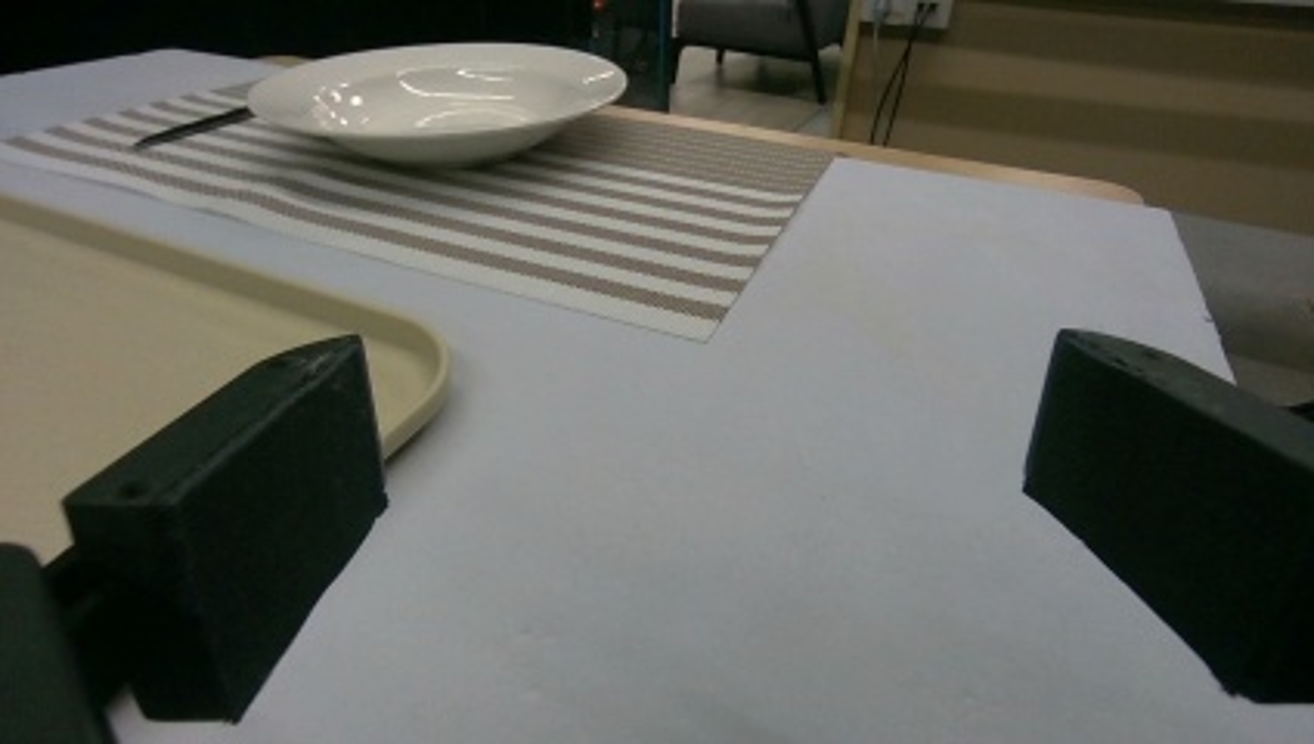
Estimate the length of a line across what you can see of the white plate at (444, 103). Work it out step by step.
Physical size ≈ 18.5 cm
Edge pixels: (249, 105), (599, 105)
Size in pixels = 599 - 249 = 350 px
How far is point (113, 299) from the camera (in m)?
0.25
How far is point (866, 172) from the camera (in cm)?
38.4
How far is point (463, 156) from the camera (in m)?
0.35
